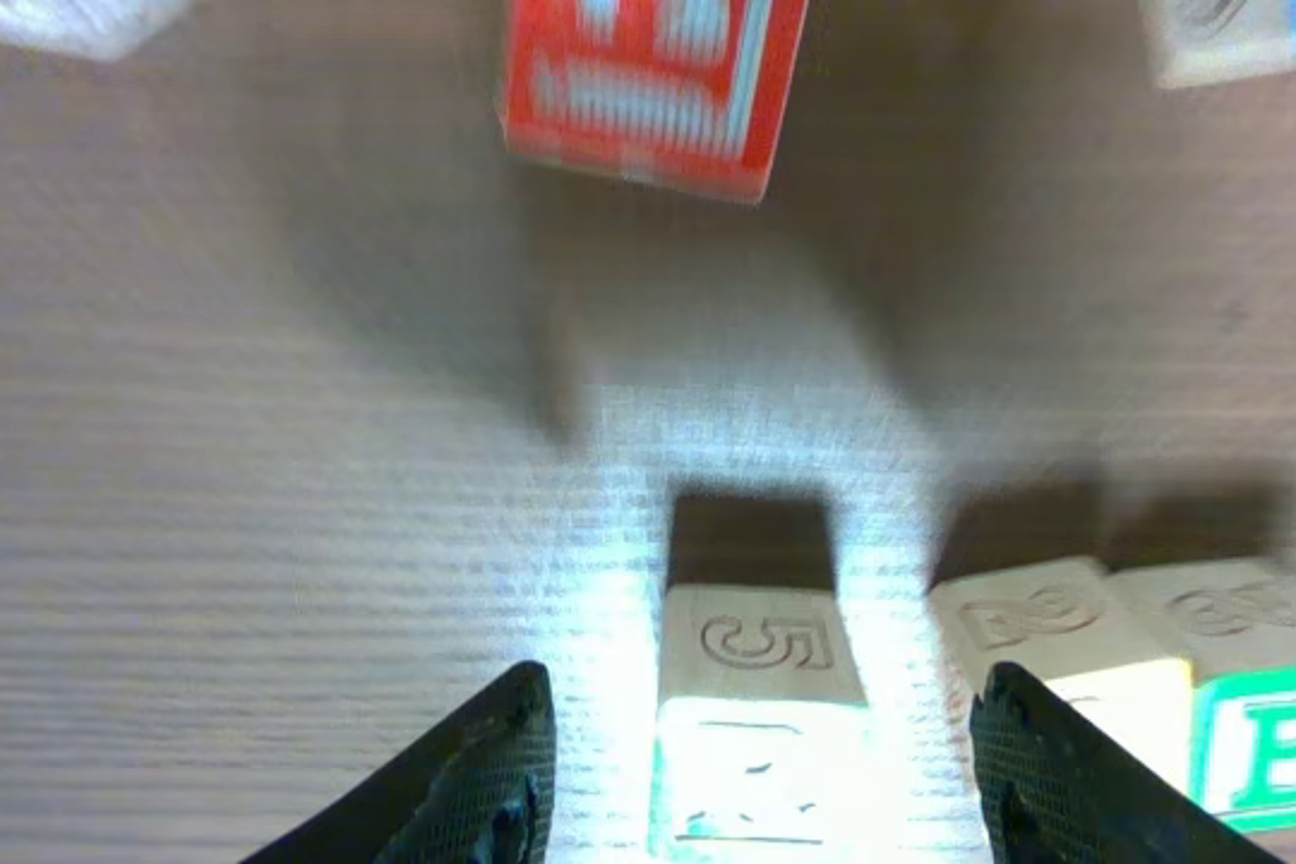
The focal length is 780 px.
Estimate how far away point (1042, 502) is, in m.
0.132
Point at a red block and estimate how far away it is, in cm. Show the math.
Location: (649, 80)
Edges: (507, 76), (782, 101)
Size in the image = √((782 - 507)² + (101 - 76)²) = 276 px
True size ≈ 2.8 cm
Depth = focal length × true size / size in the image = 780 × 2.8 / 276 = 7.9 cm
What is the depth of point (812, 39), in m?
0.106
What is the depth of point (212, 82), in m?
0.103
